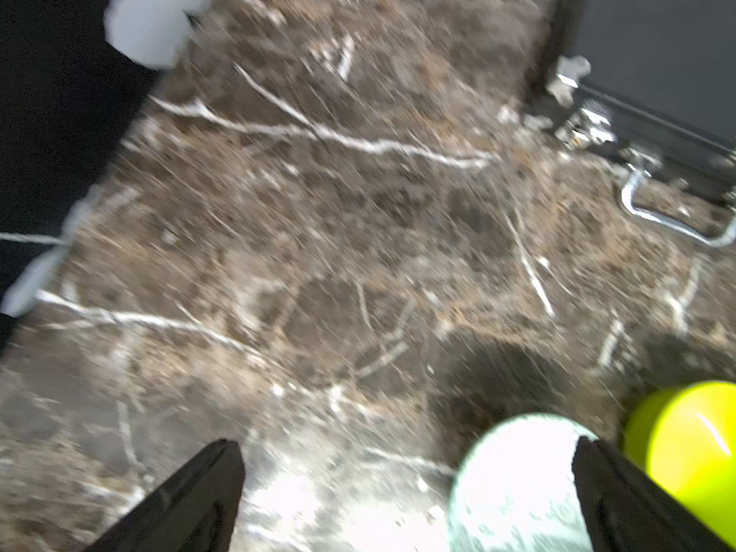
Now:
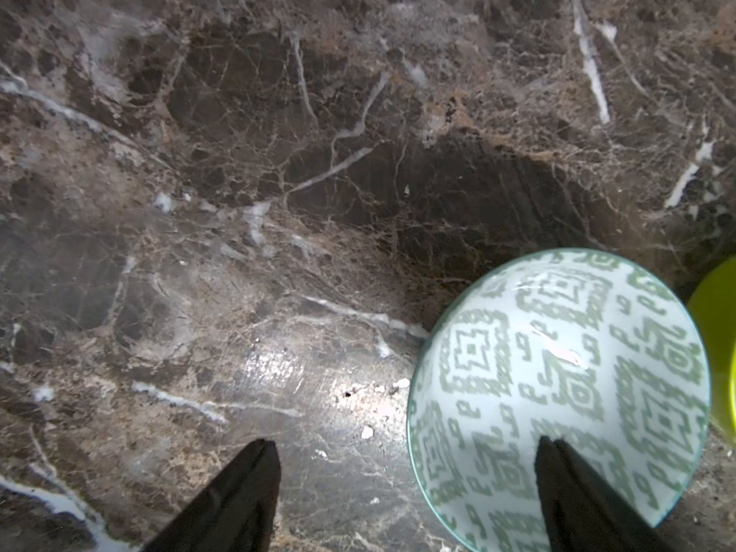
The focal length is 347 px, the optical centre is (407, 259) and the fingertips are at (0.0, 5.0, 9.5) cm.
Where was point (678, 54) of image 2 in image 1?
[587, 269]
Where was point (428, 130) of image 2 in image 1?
[441, 329]
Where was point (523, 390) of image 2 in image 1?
[525, 513]
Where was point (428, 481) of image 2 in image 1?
out of view
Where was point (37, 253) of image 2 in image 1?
[193, 432]
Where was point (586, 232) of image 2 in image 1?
[551, 387]
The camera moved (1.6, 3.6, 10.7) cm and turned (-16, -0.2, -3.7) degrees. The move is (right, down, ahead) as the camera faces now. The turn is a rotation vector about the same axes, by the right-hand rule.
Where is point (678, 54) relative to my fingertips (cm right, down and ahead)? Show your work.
Match in image 1: (587, 269)
Lens distortion: small, but non-square pixels can throw off triangulation
Estimated depth: about 17.7 cm
Right of the camera: about 13.9 cm
Down from the camera: about -9.8 cm
Offset = (right, down, depth) - fingertips = (13.9, -9.8, 17.7) - (0.0, 5.0, 9.5) = (13.9, -14.8, 8.2) cm
Between the fingers? no
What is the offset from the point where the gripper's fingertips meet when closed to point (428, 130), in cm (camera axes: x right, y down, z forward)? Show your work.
Match in image 1: (441, 329)
Lens distortion: small, but non-square pixels can throw off triangulation
Estimated depth: about 17.0 cm
Right of the camera: about 1.0 cm
Down from the camera: about -5.9 cm
Offset = (right, down, depth) - fingertips = (1.0, -5.9, 17.0) - (0.0, 5.0, 9.5) = (1.0, -10.9, 7.5) cm
Between the fingers? no
